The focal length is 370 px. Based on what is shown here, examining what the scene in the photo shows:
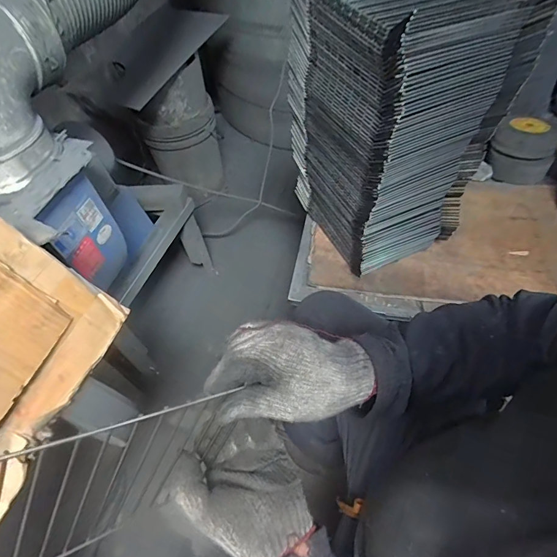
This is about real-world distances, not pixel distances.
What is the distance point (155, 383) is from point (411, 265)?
2.639 feet

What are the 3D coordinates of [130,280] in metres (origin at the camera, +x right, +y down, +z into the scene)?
(-0.398, 0.006, 1.017)

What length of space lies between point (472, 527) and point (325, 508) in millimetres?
800

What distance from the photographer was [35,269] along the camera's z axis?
1.419 feet

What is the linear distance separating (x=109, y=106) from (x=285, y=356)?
1400 mm

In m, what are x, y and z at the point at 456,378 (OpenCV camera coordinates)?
(0.196, 0.110, 0.406)

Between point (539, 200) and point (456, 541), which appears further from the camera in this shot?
point (539, 200)

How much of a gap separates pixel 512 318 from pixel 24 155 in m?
0.696

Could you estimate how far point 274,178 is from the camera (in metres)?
1.276

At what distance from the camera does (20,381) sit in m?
0.388

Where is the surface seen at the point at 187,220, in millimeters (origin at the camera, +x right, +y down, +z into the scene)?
(-290, -185, 1209)

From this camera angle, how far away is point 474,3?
44.9 cm

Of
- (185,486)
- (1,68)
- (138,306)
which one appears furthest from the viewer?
(138,306)

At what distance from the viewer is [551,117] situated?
195.9 cm

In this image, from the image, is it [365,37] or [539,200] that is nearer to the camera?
[365,37]

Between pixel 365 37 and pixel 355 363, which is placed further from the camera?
pixel 365 37

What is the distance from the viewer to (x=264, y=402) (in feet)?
1.089

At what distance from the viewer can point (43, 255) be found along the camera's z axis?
0.442 metres

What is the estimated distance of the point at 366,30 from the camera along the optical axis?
0.452 m

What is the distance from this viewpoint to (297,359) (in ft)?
1.071

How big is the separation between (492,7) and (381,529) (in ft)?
2.073

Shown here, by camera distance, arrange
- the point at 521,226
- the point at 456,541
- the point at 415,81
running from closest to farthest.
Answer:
the point at 456,541, the point at 415,81, the point at 521,226

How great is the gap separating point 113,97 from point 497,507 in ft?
5.047
